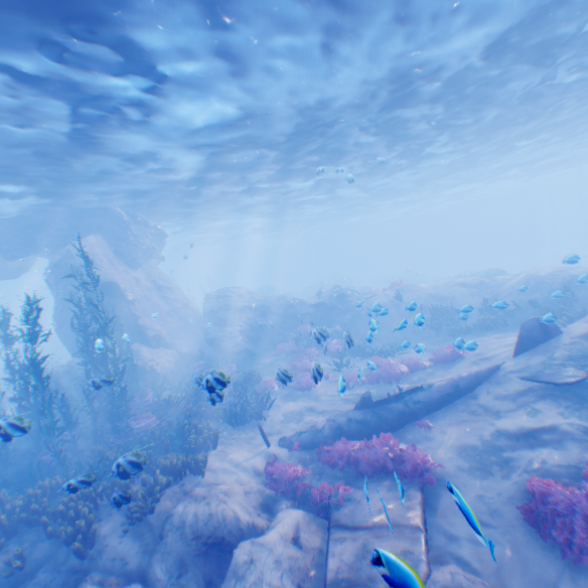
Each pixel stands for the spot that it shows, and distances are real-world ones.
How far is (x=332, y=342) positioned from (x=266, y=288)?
83.6ft

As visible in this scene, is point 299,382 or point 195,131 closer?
point 195,131

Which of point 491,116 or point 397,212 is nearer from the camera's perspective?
point 491,116

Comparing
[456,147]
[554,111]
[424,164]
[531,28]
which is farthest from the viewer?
[424,164]

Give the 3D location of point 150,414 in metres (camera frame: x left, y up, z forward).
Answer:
(5.65, -4.74, 12.96)

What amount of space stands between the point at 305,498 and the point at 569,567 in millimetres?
5643

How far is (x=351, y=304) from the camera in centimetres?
2536

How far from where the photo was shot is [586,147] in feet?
108

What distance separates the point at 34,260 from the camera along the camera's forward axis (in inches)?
1042

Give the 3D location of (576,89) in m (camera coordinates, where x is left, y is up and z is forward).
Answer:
(-15.35, 11.14, 16.91)

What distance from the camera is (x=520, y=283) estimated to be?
18.5m

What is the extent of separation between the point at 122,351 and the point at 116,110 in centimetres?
1099

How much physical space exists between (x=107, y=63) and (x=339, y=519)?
13302mm

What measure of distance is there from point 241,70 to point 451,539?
14.0 meters

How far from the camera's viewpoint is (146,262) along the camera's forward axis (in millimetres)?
24933

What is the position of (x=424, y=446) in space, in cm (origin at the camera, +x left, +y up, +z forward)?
(-381, -443, 940)

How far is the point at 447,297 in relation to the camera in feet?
70.4

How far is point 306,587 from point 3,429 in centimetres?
709

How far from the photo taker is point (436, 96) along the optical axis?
1475cm

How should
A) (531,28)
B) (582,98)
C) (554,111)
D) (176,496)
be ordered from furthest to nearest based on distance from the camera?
(554,111) > (582,98) > (531,28) > (176,496)

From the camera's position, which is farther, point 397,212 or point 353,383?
point 397,212

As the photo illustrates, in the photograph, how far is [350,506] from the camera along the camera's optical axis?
7.78 m

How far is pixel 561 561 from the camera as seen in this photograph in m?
5.71
